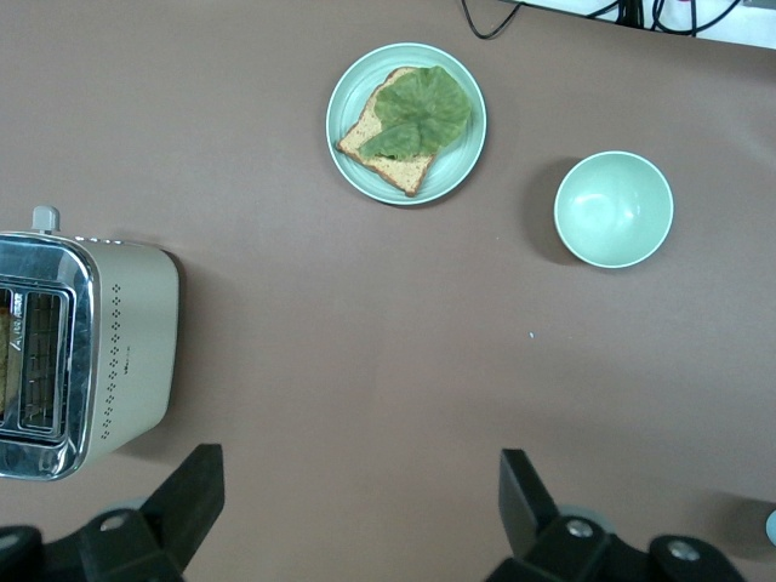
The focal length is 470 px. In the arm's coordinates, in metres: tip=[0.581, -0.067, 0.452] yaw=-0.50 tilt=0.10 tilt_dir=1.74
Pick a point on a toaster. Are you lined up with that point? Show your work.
Toaster: at (87, 303)
Going straight down, the gripper lands at: (406, 339)
Error right in the picture ≈ -0.309 m
Error up in the picture ≈ 0.058 m
Picture right, in the arm's axes = (cos(yaw), sin(yaw)) = (cos(-0.50), sin(-0.50)) = (0.878, -0.479)
Picture up, in the arm's axes = (-sin(yaw), cos(yaw)) = (0.479, 0.878)
Move = error right · picture right + error up · picture up = -0.309 · (0.878, -0.479) + 0.058 · (0.479, 0.878) = (-0.244, 0.199) m
Target = tip + move = (0.581, -0.067) + (-0.244, 0.199) = (0.337, 0.132) m
Distance to move = √((-0.244)² + 0.199²) = 0.315 m
Lined up (within 0.02 m)? 0.315 ≥ 0.02, so no
